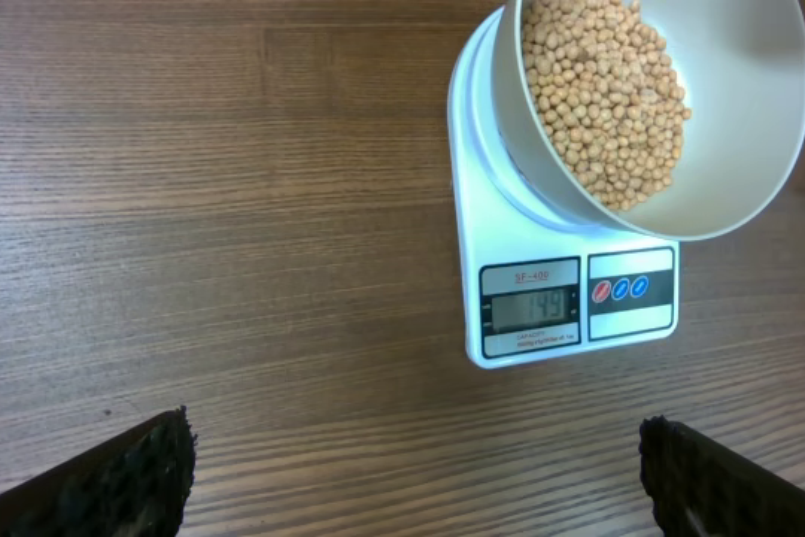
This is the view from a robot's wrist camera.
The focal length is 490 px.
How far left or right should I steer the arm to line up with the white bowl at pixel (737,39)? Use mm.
170mm right.
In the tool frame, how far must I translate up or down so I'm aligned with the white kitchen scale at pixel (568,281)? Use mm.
63mm down.
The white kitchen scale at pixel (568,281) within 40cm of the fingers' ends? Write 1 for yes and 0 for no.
1
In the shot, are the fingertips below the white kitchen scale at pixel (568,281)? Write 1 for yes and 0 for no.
1.
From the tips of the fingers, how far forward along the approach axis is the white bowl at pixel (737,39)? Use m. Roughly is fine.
0.22m.
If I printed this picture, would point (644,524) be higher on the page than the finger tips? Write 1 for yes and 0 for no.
0.
